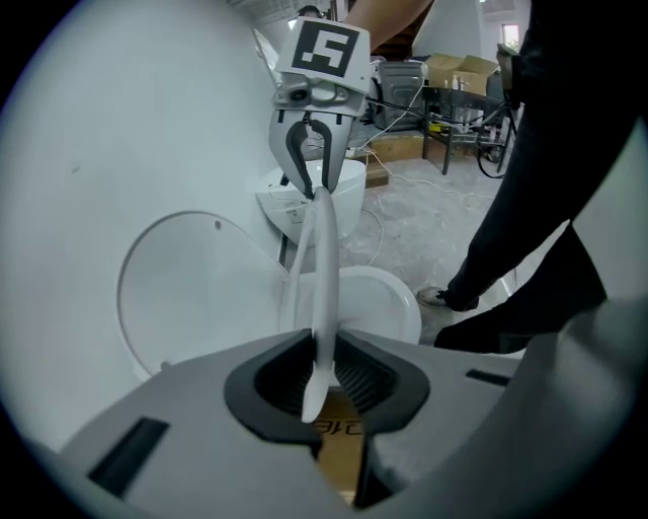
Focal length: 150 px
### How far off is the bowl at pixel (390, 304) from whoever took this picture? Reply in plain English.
Along the camera's viewing axis, the bowl at pixel (390, 304) is 47.4 centimetres out.

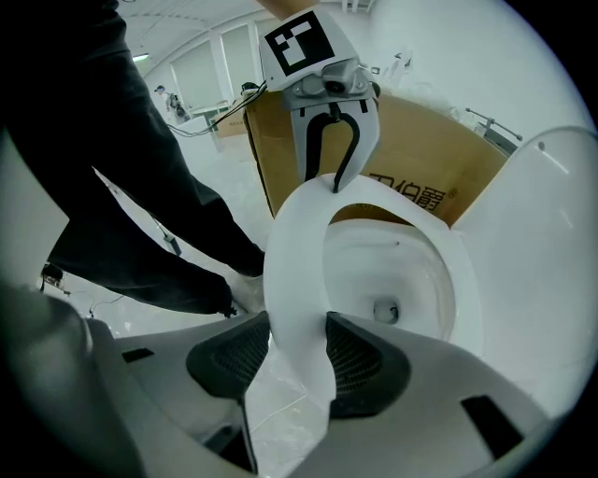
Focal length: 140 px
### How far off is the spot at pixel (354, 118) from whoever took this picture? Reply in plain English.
Along the camera's viewing axis, the spot at pixel (354, 118) is 11.7 centimetres out.

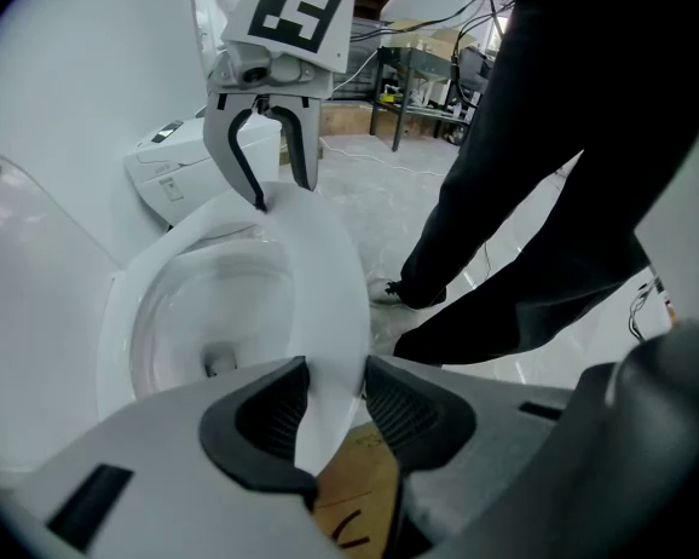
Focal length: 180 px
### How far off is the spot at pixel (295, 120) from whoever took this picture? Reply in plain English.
Along the camera's viewing axis, the spot at pixel (295, 120) is 12.8 centimetres out.

